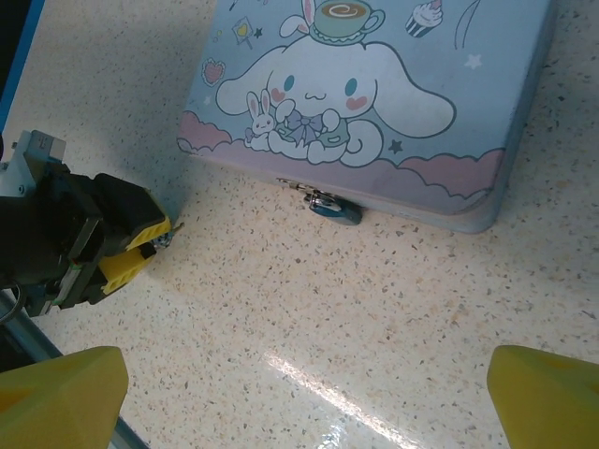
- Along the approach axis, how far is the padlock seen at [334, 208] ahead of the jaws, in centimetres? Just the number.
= 12.1
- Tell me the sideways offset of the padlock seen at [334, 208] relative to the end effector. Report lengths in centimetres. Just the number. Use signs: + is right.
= 1.7
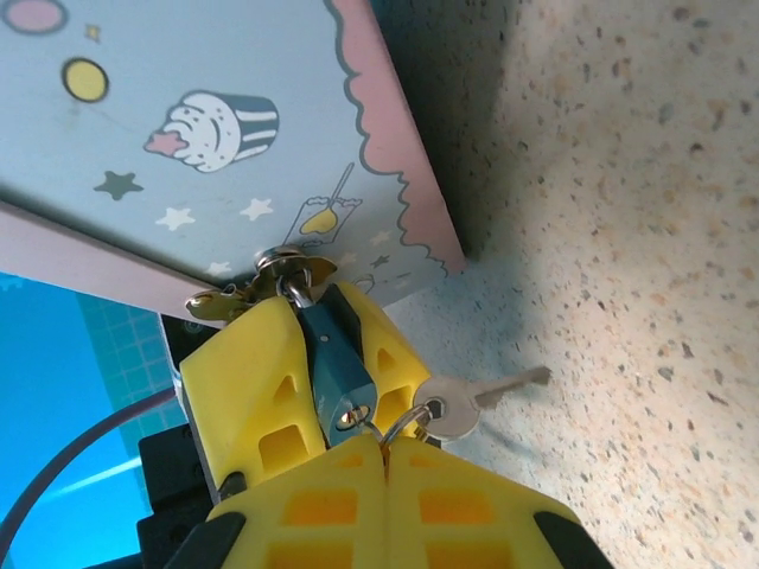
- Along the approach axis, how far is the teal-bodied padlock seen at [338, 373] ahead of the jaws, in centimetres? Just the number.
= 1.0
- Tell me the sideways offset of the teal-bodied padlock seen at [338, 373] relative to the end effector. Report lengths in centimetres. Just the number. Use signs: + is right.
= -1.0
